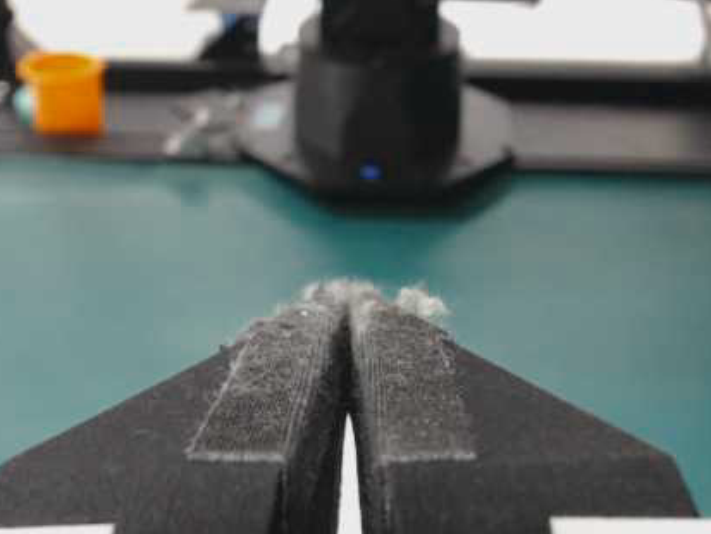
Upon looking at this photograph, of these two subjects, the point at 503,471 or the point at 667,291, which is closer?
the point at 503,471

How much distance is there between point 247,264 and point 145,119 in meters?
0.244

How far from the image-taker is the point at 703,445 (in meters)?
0.576

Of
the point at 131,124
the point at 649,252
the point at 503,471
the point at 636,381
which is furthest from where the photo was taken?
the point at 131,124

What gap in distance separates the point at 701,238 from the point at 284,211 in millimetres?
286

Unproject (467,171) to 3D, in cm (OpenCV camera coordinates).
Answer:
(8.0, -6.9, 80.4)

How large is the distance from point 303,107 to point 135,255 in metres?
0.176

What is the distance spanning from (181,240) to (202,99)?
226mm

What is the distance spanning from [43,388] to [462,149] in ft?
1.218

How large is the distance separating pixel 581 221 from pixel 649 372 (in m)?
0.175

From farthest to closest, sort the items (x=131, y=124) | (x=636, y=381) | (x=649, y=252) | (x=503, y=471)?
(x=131, y=124), (x=649, y=252), (x=636, y=381), (x=503, y=471)

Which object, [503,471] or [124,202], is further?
[124,202]

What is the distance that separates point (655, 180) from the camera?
83.6 centimetres

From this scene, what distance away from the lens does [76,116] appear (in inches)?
34.21

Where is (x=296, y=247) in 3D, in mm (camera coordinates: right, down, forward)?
(-39, -13, 738)

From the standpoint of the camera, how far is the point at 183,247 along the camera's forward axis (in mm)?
734

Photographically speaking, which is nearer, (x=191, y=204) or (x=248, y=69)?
(x=191, y=204)

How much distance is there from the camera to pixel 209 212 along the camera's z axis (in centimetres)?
77.4

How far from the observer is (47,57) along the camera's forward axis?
2.924ft

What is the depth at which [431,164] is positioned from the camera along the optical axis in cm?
80.9

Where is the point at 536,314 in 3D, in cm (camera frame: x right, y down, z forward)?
(10.9, 2.9, 67.7)

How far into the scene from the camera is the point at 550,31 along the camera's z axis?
1.120 meters

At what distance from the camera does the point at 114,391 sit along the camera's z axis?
602mm
